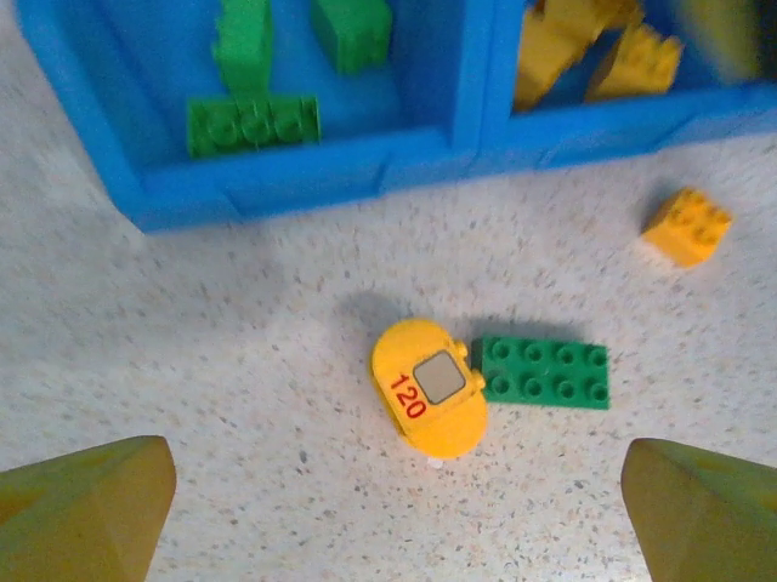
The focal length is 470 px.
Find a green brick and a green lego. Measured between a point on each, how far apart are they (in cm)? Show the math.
Green brick: pixel (244, 124), depth: about 23.2 cm
Green lego: pixel (525, 370), depth: about 22.4 cm
Gap in the image plane: about 18.1 cm
Depth gap = 23.2 - 22.4 = 0.8 cm
Straight-line distance = sqrt(gap in the image plane^2 + depth gap^2) = sqrt(18.1^2 + 0.8^2) = 18.1 cm
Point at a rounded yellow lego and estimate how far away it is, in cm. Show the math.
Position in the image: (430, 391)
Opposite edges: (398, 324), (466, 453)
Size in pixels = sqrt((466 - 398)^2 + (453 - 324)^2) = 146 px
Actual size: about 6.3 cm
Distance from the camera = focal length * actual size / size in pixels = 470 * 6.3 / 146 = 20.3 cm
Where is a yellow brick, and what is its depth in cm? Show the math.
Position in the image: (688, 227)
Opposite edges: (662, 207), (716, 248)
Size in pixels = sqrt((716 - 662)^2 + (248 - 207)^2) = 68 px
Actual size: about 3.5 cm
Distance from the camera = focal length * actual size / size in pixels = 470 * 3.5 / 68 = 24.2 cm
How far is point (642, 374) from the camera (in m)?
0.251
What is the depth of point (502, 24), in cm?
17.0
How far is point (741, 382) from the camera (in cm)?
25.6
